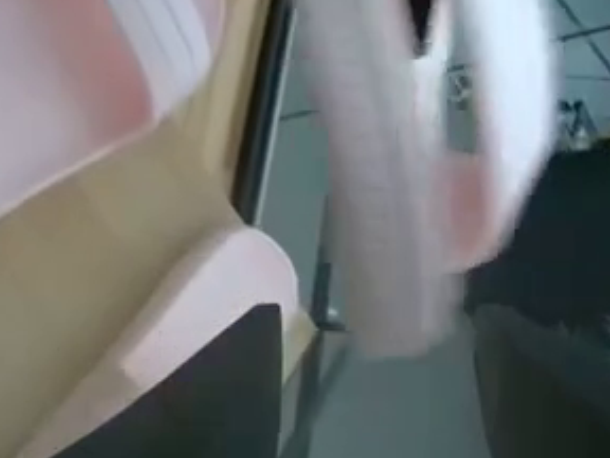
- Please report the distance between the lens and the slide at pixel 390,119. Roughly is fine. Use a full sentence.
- The z-distance from the camera to the slide at pixel 390,119 is 14 cm.
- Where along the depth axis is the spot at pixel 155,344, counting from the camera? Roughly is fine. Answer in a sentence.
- The distance between the camera and the spot at pixel 155,344 comes out to 34 cm.
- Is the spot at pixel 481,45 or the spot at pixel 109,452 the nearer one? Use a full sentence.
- Comparing how far the spot at pixel 481,45 and the spot at pixel 109,452 are from the camera, the nearer is the spot at pixel 109,452.
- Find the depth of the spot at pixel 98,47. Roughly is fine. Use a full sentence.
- The camera is separated from the spot at pixel 98,47 by 34 cm.
